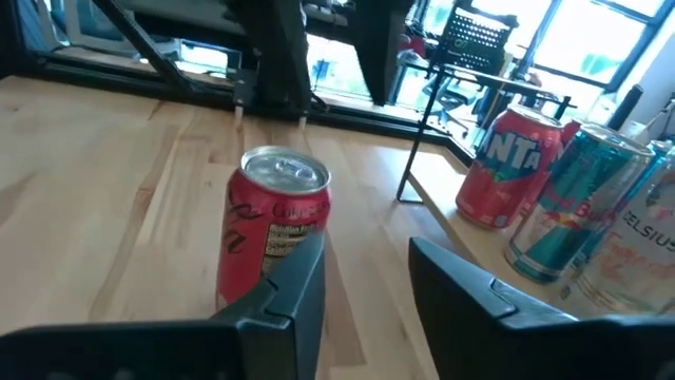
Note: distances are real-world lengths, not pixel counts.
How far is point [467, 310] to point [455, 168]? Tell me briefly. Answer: As the crow flies, point [467, 310] to point [455, 168] is 59.5 cm.
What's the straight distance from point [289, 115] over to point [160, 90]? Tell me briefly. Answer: From point [289, 115] to point [160, 90] it is 20.4 cm.
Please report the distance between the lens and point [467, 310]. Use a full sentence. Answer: From the viewpoint of this photo, point [467, 310] is 6.8 cm away.
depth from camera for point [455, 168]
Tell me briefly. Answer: The camera is separated from point [455, 168] by 63.2 cm.
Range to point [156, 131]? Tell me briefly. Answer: Point [156, 131] appears at a camera distance of 45.0 cm.
